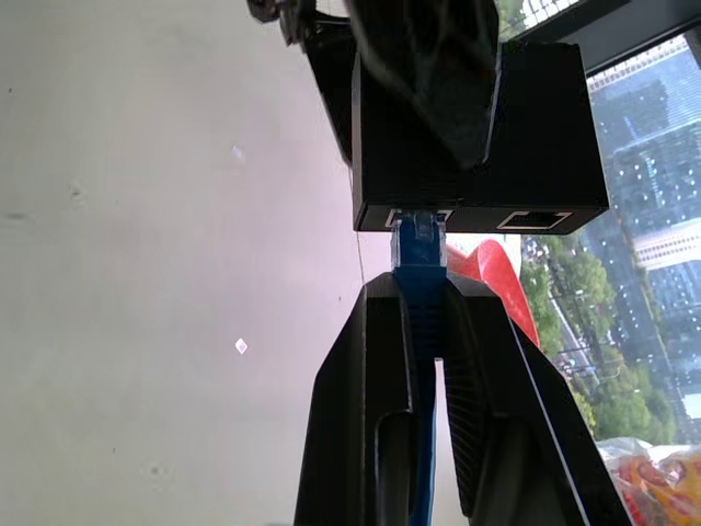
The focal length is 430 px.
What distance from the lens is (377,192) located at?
9.3 centimetres

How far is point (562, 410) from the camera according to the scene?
0.062 metres

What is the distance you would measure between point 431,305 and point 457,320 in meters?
0.014

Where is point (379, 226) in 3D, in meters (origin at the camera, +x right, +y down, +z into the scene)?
(0.008, -0.009, 0.105)

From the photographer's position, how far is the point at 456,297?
0.268ft

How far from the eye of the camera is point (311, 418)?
62 millimetres

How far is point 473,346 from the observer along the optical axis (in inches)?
2.64

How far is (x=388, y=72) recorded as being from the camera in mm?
83

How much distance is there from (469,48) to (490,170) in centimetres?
2.8

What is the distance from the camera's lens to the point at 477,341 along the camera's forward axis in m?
0.067

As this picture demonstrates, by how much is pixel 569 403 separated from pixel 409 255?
0.042 meters

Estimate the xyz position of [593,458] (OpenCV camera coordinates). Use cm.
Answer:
(3.4, 2.7, 5.8)

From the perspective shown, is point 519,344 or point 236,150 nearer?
point 519,344

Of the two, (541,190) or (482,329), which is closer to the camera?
(482,329)

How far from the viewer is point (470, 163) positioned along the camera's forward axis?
9.4 cm

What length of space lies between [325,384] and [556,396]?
35 mm

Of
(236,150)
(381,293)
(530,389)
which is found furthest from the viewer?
(236,150)
